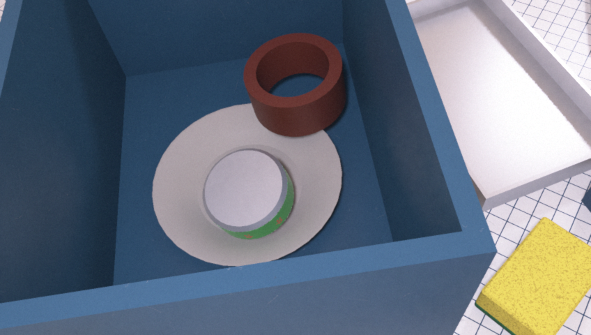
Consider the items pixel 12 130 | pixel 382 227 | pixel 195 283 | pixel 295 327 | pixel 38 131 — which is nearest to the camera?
pixel 195 283

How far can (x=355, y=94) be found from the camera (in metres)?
0.624

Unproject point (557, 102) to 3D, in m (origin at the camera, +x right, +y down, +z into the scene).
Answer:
(0.287, -0.071, 0.593)

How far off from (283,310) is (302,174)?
26.8cm

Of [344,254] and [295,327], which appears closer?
[344,254]

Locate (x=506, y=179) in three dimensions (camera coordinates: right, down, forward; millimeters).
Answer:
(213, 12, 545)

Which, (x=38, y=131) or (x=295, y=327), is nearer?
(x=295, y=327)

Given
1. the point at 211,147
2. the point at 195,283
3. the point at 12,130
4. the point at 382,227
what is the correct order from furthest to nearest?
the point at 211,147 → the point at 382,227 → the point at 12,130 → the point at 195,283

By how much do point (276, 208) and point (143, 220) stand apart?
0.151 m

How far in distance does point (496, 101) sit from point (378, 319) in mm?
351

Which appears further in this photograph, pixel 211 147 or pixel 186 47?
pixel 186 47

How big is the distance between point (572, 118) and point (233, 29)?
15.26 inches

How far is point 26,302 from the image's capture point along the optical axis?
0.929ft

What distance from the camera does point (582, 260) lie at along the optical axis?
459 millimetres

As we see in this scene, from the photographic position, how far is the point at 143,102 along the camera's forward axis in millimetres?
646

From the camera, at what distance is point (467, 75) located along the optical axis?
625 mm

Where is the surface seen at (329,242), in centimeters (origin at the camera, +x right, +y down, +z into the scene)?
(3.3, 7.3, 52.5)

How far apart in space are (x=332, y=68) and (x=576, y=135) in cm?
26.7

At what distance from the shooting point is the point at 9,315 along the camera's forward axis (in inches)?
11.02

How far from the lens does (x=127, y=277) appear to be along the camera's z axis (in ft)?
1.715

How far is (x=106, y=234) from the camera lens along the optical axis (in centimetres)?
52.2

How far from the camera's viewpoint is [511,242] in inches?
20.14
